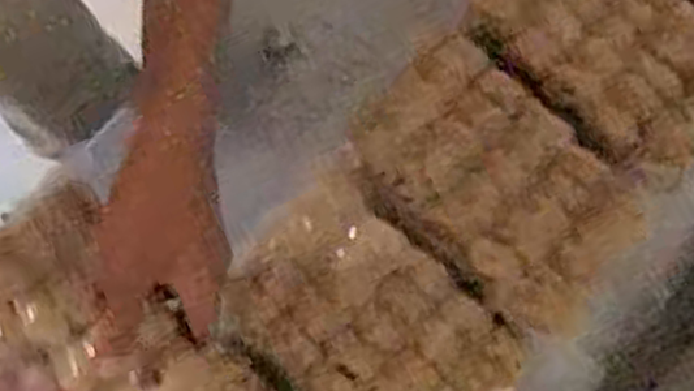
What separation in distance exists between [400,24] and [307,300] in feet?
0.675

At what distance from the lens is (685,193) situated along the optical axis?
71.1 centimetres

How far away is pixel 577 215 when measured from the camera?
2.304ft

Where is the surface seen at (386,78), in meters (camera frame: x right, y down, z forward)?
(0.027, -0.081, 0.716)

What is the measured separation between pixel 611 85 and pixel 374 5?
0.175 meters

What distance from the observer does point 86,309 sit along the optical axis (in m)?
0.563

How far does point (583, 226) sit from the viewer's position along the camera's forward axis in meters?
0.702

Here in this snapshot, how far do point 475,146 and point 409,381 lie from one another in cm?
16.6

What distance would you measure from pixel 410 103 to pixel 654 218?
18.4 centimetres

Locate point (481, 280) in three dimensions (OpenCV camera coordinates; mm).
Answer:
(91, 58, 696)

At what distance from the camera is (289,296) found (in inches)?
26.70

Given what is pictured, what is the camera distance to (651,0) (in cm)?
74.0

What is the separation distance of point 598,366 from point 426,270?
0.132 meters

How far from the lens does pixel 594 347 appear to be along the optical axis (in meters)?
0.696

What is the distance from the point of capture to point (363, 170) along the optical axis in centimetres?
70.2

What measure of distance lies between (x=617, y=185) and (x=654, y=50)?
0.103 m

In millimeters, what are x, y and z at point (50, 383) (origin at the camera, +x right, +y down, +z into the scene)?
(-163, 103, 554)

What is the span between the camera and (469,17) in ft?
2.396
